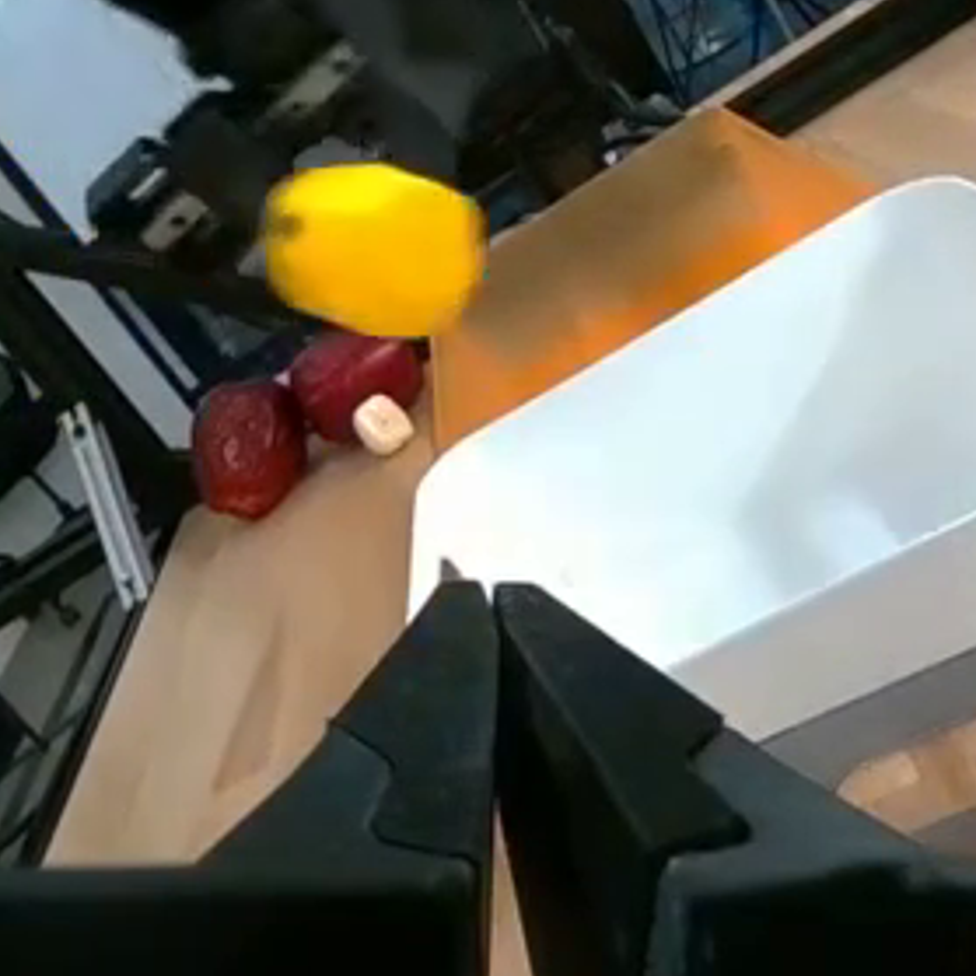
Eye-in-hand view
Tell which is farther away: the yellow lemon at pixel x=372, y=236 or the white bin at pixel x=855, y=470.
white bin

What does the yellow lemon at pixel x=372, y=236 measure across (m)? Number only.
0.061

